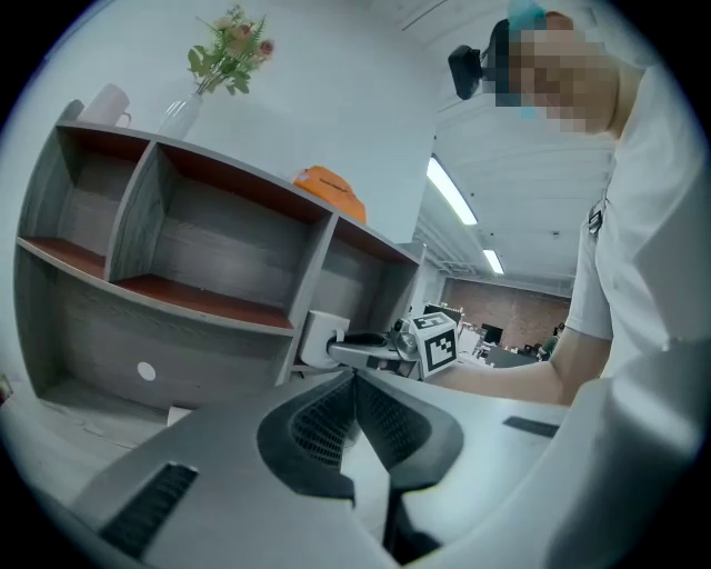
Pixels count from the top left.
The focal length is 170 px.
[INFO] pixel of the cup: (317, 337)
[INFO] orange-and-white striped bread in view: no
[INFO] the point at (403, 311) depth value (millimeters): 423
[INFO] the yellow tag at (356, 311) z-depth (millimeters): not in frame
